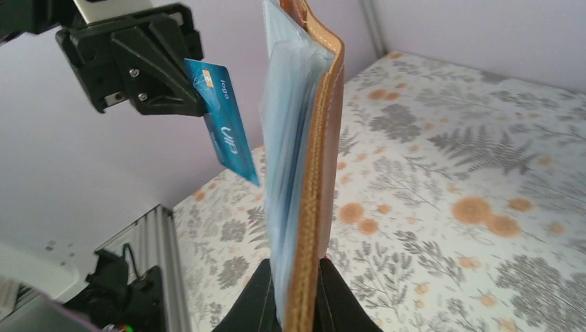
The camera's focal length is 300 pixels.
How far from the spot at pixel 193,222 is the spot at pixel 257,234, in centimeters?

19.5 cm

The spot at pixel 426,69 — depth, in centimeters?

66.5 cm

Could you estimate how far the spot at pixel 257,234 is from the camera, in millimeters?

551 mm

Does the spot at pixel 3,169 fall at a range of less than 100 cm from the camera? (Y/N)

Y

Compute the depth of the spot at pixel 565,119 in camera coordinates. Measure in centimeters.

43.1 cm

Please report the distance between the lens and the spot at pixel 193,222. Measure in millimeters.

665 mm

